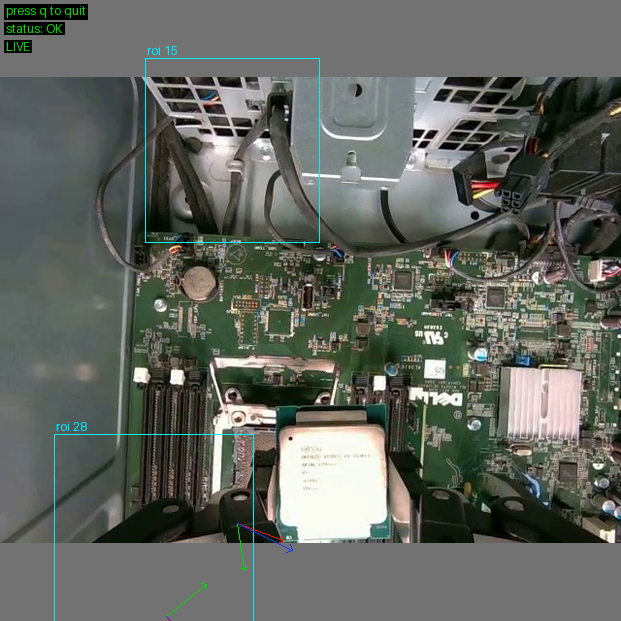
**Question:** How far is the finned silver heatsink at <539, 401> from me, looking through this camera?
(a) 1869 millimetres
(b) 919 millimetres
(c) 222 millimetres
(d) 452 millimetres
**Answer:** c

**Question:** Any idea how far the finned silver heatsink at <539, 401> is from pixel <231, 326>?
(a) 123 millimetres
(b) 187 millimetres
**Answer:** b

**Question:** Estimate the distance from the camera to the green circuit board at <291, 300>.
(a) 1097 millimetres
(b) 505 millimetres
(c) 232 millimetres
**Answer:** c

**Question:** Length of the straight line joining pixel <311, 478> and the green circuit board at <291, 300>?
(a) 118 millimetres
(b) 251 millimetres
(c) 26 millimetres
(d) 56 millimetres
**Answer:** a

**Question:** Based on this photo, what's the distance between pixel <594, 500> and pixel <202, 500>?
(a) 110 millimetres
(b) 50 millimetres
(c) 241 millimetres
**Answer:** c

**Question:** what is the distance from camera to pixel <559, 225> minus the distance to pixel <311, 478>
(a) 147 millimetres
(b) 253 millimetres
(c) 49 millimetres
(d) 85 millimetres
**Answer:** d

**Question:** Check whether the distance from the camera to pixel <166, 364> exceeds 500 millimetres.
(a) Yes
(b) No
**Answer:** b

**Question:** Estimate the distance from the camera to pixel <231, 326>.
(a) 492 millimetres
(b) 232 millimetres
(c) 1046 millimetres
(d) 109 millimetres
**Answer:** b

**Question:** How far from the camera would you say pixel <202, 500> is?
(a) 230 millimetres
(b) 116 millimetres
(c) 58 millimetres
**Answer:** a

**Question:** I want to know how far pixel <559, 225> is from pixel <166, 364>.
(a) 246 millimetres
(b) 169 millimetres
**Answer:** a

